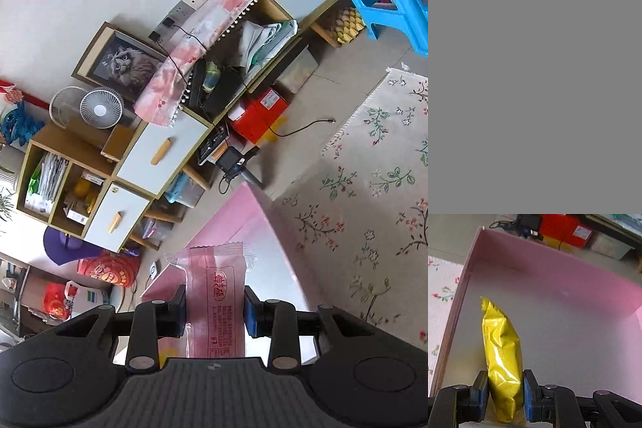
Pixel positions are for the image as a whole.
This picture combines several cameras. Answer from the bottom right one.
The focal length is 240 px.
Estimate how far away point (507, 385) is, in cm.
12.6
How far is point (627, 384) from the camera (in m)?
0.236
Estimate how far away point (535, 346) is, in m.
0.226
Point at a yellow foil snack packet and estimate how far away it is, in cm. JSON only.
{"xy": [502, 360], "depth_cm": 13.0}
